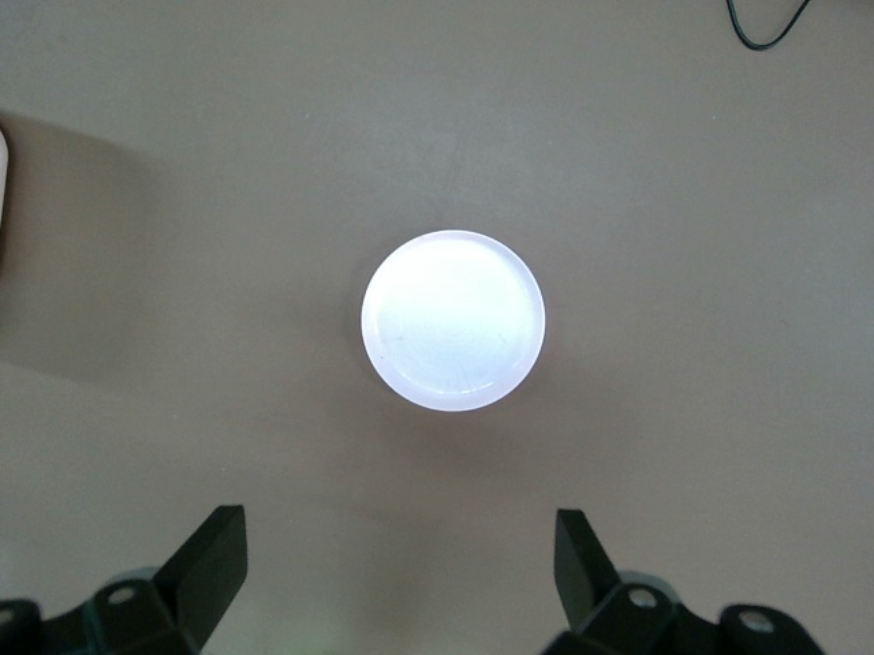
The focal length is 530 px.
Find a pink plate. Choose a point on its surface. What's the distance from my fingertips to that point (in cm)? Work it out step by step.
Where the fingertips would meet: at (405, 522), depth ≈ 16.4 cm
Pink plate: at (452, 321), depth ≈ 54.0 cm
Forward = object depth − fingertip depth = 54.0 − 16.4 = 37.6 cm
Right of the fingertips ≈ 2.3 cm
Down from the fingertips ≈ -6.8 cm
Distance = √(forward² + right² + down²) = √(37.6² + 2.3² + (-6.8)²) = 38.3 cm
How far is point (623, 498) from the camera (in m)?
0.567
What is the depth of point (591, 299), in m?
0.535
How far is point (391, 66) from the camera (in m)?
0.506
